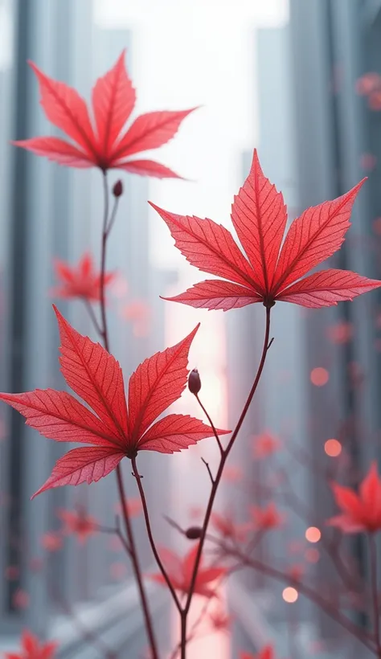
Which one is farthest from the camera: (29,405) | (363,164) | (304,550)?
(304,550)

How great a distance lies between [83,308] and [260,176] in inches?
75.8

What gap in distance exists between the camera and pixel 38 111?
1670 millimetres

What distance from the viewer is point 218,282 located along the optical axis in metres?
0.27

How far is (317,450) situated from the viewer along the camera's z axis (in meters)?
1.81

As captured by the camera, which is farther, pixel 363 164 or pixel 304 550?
pixel 304 550

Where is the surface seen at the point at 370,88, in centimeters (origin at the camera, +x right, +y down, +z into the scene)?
(41, -55, 131)

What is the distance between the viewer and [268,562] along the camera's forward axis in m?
2.65

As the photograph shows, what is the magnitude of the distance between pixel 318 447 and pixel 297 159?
958mm

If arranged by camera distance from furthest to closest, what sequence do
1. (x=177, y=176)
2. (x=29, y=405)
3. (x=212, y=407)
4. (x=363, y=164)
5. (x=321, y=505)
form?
(x=321, y=505), (x=363, y=164), (x=212, y=407), (x=177, y=176), (x=29, y=405)

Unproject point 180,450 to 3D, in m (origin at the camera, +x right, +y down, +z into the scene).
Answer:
(0.00, 0.05, 0.26)

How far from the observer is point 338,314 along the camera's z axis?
65.6 inches

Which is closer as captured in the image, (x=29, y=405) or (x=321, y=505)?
(x=29, y=405)

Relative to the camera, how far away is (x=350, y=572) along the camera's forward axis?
139cm

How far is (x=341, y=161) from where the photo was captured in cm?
169

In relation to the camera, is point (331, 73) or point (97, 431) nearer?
point (97, 431)

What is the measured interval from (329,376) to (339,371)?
0.06 meters

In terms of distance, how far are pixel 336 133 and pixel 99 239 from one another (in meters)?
1.05

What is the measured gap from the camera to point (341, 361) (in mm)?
1644

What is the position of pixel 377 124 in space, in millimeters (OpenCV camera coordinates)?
(476, -521, 1459)

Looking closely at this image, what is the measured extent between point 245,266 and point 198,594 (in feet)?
0.87

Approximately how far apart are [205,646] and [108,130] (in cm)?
257

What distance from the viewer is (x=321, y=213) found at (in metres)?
0.26
